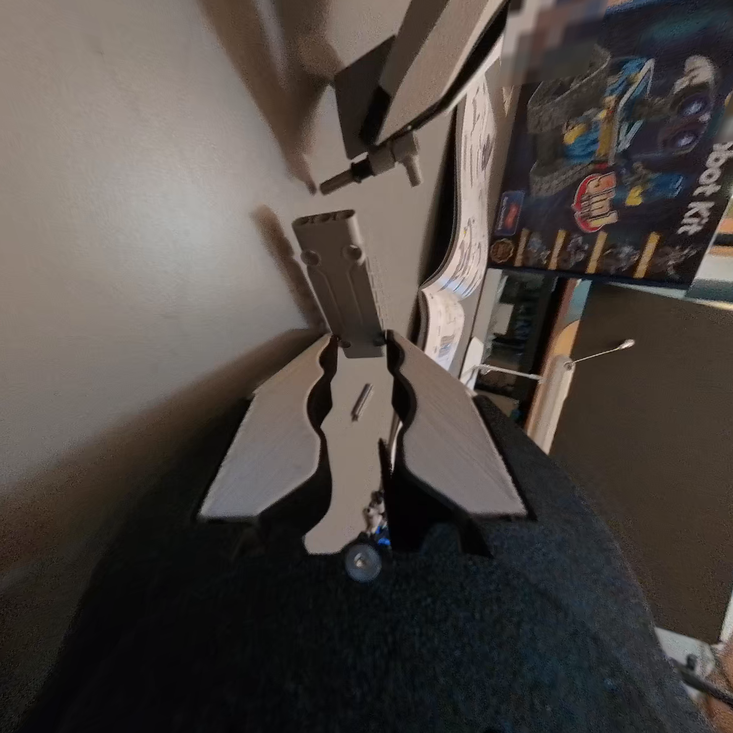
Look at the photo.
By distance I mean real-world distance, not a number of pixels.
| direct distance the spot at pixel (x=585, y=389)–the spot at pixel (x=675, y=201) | 23 centimetres |
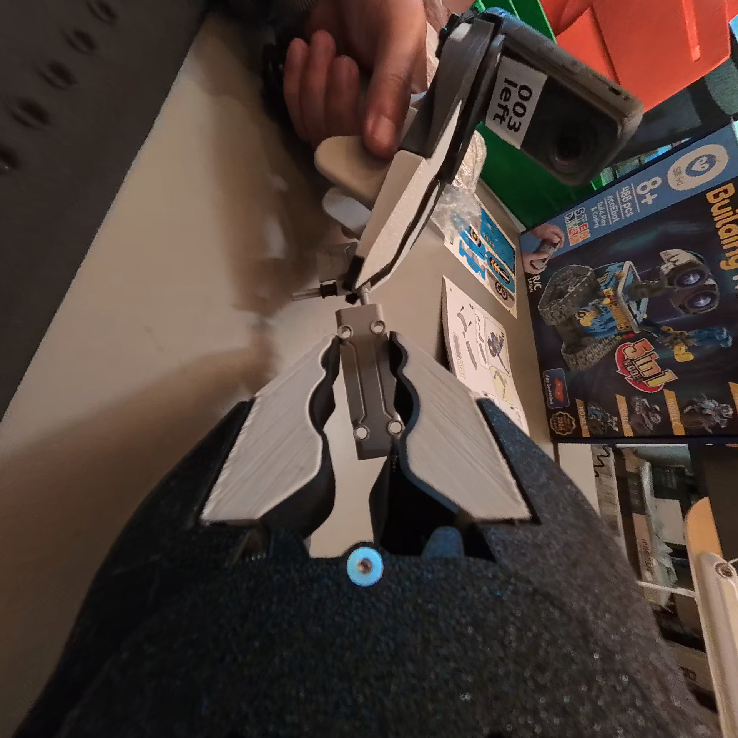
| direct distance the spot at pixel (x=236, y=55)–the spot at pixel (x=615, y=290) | 44 centimetres |
